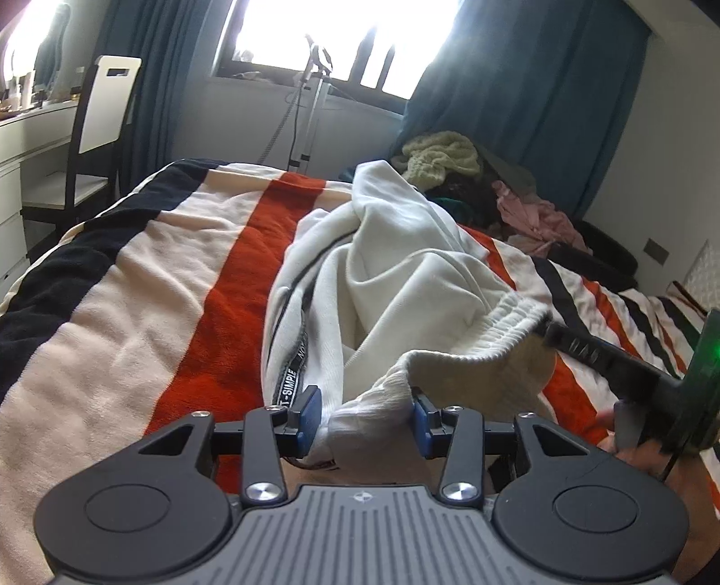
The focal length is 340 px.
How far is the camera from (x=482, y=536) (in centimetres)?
4.8

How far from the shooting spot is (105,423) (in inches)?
7.30

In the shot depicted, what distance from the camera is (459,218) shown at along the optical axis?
4.714ft

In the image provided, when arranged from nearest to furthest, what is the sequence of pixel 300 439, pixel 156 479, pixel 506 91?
pixel 156 479, pixel 300 439, pixel 506 91

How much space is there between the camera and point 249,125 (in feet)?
5.17

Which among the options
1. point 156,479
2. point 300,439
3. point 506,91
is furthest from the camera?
point 506,91

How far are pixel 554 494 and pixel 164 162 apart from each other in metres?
2.08

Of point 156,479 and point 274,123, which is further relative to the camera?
point 274,123

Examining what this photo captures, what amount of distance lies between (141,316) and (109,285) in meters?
0.06

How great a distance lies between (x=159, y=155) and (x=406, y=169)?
136.3 centimetres

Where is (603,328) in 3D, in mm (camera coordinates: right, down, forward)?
(595, 27, 678)

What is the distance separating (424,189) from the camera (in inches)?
56.66

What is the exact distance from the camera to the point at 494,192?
149.9 centimetres

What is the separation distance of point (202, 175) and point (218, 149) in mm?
1354

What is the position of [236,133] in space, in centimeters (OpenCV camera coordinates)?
(-70.1, -102.4, 158.9)

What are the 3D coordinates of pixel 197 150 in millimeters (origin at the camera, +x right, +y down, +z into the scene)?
(-942, -960, 1598)

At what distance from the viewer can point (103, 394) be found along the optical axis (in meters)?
0.20

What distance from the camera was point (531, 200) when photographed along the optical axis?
157.0 centimetres

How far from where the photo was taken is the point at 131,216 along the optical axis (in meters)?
0.35

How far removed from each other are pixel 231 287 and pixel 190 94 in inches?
71.52

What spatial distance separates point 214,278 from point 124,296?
108 mm

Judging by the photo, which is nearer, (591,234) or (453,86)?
(453,86)

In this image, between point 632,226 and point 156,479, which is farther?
point 632,226
